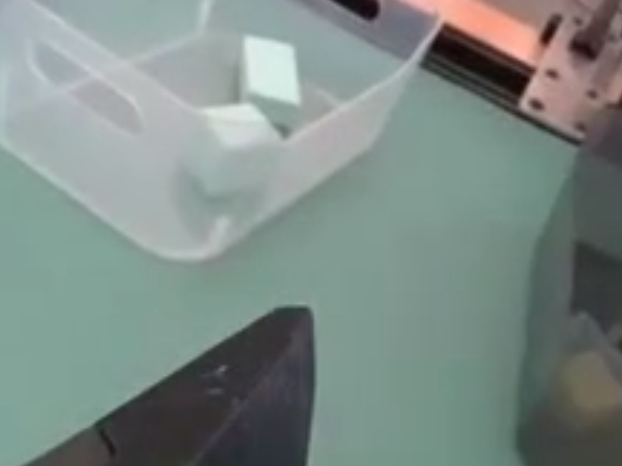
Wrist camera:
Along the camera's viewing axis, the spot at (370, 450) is 35 cm out.
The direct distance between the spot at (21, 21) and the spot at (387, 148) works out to 20 cm.
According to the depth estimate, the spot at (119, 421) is 8 cm from the camera.
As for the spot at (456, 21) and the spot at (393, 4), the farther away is the spot at (456, 21).
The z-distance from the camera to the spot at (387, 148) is 50 cm.
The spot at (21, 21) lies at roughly 37 cm from the camera.
